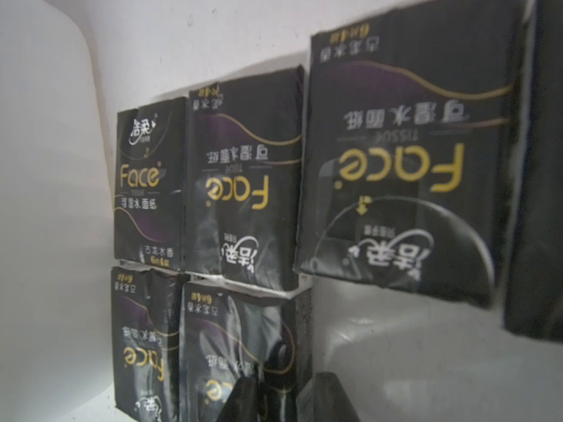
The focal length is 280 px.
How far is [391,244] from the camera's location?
0.216 feet

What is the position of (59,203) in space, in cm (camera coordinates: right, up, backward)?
(-10.0, 0.3, -12.0)

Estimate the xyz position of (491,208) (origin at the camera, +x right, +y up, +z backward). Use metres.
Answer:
(0.040, 0.000, -0.057)

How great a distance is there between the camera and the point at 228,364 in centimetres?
8.6

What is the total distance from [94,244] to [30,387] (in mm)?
57

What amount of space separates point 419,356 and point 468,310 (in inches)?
0.72

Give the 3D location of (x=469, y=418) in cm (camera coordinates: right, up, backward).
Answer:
(5.0, -5.2, -7.9)

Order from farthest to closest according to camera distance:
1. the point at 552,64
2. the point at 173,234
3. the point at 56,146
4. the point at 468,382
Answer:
the point at 56,146 → the point at 173,234 → the point at 468,382 → the point at 552,64

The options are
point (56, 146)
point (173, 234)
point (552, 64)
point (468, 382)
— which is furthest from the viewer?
point (56, 146)

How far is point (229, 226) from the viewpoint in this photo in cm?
8.8

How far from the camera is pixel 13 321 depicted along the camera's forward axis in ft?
0.313

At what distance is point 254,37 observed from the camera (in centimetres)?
10.9

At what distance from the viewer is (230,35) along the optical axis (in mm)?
114

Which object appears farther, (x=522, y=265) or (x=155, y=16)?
(x=155, y=16)

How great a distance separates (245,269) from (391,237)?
1.64 inches

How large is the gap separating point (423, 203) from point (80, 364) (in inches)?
5.62

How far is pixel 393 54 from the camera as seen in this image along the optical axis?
0.220 ft

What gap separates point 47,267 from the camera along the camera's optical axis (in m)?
0.110

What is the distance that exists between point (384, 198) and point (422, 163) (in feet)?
0.033

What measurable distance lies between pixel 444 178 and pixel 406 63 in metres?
0.025

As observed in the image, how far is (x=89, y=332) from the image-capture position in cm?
11.9

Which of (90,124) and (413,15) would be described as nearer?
(413,15)

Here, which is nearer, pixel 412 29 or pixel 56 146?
pixel 412 29
